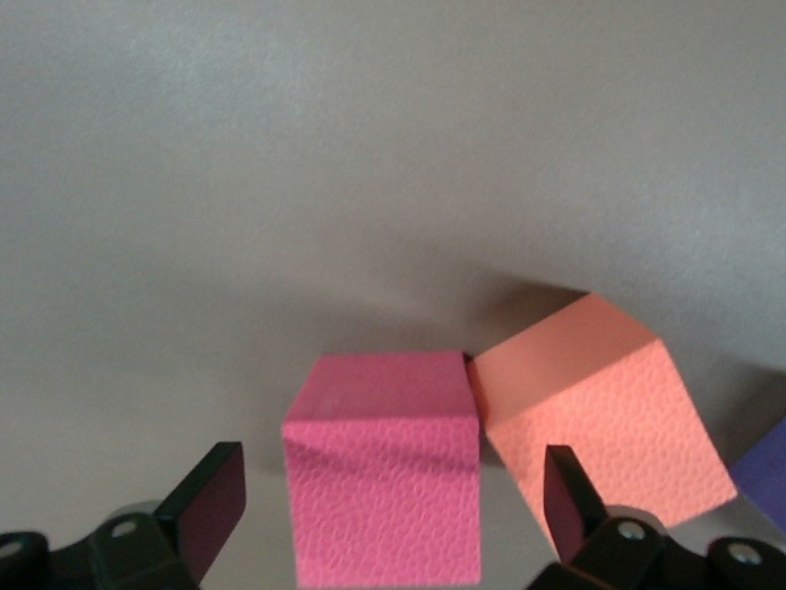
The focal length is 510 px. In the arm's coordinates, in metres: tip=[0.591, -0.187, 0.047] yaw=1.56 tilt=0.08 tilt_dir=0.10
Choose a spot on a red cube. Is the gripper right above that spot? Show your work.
Red cube: pixel (382, 486)
Going straight down, the gripper lands at: (393, 472)
Offset right in the image ≈ -0.003 m
Offset up in the image ≈ 0.000 m
Image right, in the arm's axes = (cos(yaw), sin(yaw)) = (cos(1.56), sin(1.56)) = (0.011, 1.000)
Image up, in the arm's axes = (-sin(yaw), cos(yaw)) = (-1.000, 0.011)
Move = offset right × image right + offset up × image up = -0.003 × (0.011, 1.000) + 0.000 × (-1.000, 0.011) = (0.000, -0.003) m
New position = tip + move = (0.591, -0.187) + (0.000, -0.003) = (0.591, -0.190) m
Length of the move = √(0.000² + (-0.003)²) = 0.003 m
Lined up (within 0.02 m)? 0.003 < 0.02, so yes
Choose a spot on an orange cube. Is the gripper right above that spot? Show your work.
Orange cube: pixel (606, 412)
Going straight down, the gripper lands at: (393, 472)
Offset right in the image ≈ 0.065 m
Offset up in the image ≈ 0.023 m
Image right, in the arm's axes = (cos(yaw), sin(yaw)) = (cos(1.56), sin(1.56)) = (0.011, 1.000)
Image up, in the arm's axes = (-sin(yaw), cos(yaw)) = (-1.000, 0.011)
Move = offset right × image right + offset up × image up = 0.065 × (0.011, 1.000) + 0.023 × (-1.000, 0.011) = (-0.022, 0.065) m
New position = tip + move = (0.591, -0.187) + (-0.022, 0.065) = (0.569, -0.122) m
Length of the move = √((-0.022)² + 0.065²) = 0.069 m
Lined up (within 0.02 m)? 0.069 ≥ 0.02, so no
